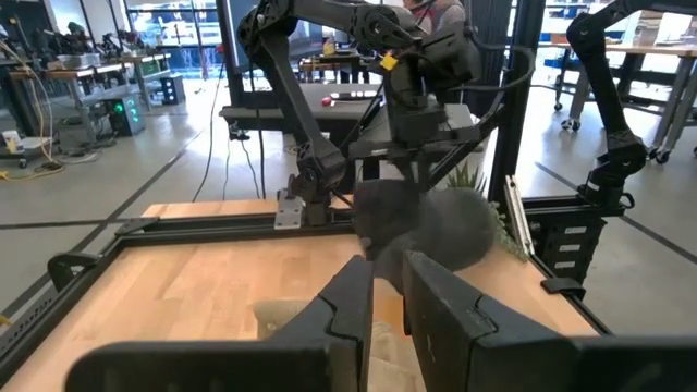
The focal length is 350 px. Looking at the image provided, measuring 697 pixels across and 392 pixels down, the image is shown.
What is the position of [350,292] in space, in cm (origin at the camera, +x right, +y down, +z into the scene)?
(0.0, 2.0, 7.6)

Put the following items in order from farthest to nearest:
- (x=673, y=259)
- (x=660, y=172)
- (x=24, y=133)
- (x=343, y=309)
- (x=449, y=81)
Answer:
(x=24, y=133), (x=660, y=172), (x=673, y=259), (x=449, y=81), (x=343, y=309)

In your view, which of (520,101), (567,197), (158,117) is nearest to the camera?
(520,101)

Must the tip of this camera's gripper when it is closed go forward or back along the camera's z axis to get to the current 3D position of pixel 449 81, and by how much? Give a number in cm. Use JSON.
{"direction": "forward", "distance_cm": 34.7}

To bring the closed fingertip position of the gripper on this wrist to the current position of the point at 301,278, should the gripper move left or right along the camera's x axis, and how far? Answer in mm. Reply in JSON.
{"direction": "left", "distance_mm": 90}

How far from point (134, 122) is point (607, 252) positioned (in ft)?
17.226

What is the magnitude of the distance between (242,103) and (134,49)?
4784 mm

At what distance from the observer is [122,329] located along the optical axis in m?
0.470

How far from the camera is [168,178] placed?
3233mm

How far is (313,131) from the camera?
0.639 meters

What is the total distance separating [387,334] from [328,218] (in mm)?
313

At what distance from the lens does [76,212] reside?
8.652 ft

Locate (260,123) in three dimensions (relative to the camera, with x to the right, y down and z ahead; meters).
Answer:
(-0.269, -0.226, 1.046)

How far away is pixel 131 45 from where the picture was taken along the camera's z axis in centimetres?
468.6

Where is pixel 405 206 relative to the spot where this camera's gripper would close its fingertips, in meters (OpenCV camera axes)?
(0.061, -0.010, 0.354)

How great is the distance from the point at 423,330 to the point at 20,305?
7.924 feet

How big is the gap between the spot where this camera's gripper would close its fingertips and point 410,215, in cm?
35.7

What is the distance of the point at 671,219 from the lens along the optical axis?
2.403 metres

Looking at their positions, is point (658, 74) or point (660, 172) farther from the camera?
point (658, 74)

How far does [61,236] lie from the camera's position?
2337 millimetres

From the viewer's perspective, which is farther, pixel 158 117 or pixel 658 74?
pixel 158 117

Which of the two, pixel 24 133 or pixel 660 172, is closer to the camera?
pixel 660 172

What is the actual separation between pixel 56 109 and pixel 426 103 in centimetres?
501.3

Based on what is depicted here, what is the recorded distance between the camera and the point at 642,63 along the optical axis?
399.6cm

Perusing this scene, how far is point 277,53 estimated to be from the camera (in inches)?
23.60

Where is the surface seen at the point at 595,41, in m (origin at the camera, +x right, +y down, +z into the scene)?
(0.424, -0.275, 0.607)

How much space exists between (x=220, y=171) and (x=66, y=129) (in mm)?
2228
